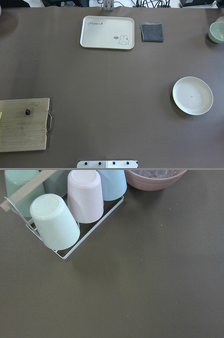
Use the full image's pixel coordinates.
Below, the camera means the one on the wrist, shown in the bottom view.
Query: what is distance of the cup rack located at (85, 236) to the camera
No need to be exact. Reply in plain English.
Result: Measured from the camera, the cup rack located at (85, 236) is 17 inches away.
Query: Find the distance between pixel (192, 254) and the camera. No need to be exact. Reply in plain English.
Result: The image puts pixel (192, 254) at a depth of 17 inches.
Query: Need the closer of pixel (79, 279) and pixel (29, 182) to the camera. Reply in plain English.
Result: Between pixel (79, 279) and pixel (29, 182), the one closer to the camera is pixel (29, 182).
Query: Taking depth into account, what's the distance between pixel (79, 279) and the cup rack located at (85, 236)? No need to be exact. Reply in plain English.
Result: In the real scene, pixel (79, 279) and the cup rack located at (85, 236) are separated by 4 inches, point to point.
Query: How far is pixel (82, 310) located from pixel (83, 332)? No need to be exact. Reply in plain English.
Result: The actual distance between pixel (82, 310) and pixel (83, 332) is close to 2 inches.
